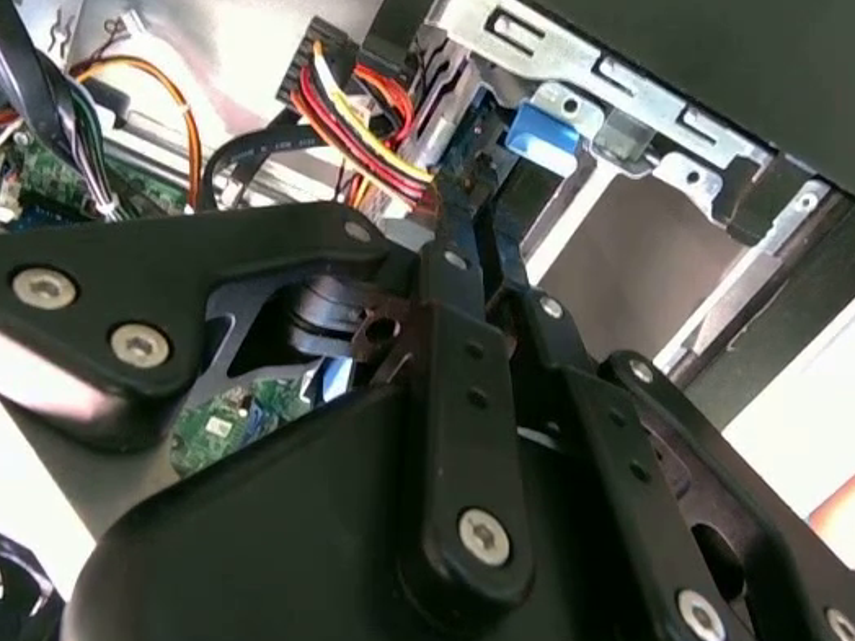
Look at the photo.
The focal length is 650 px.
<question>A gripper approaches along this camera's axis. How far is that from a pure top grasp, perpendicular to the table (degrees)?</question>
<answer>34 degrees</answer>
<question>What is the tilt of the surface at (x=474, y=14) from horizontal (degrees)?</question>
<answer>3 degrees</answer>
